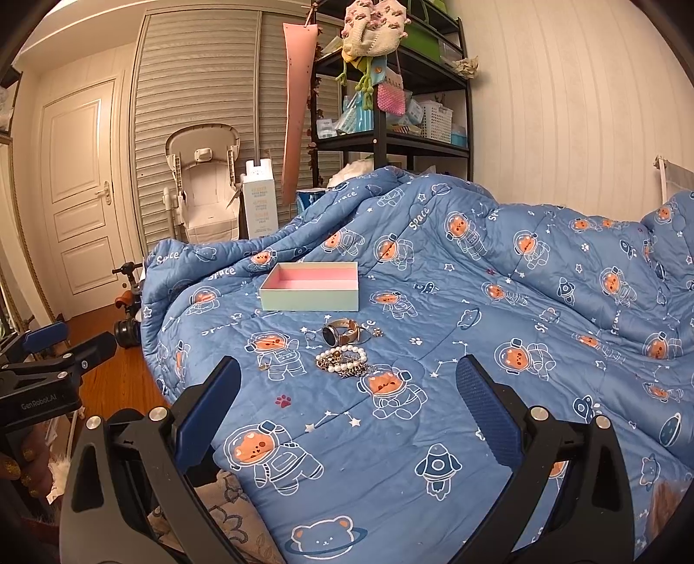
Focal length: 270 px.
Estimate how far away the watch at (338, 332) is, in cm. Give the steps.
True span ≈ 6.8 cm
Endpoints: (323, 336), (362, 327)
Span in pixels = √((362 − 323)² + (336 − 327)²) = 40 px
Distance = focal length × true span ÷ span in pixels = 270 × 6.8 ÷ 40 = 45.9 cm
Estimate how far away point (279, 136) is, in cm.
171.5
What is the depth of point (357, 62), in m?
0.779
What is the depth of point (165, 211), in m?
1.371
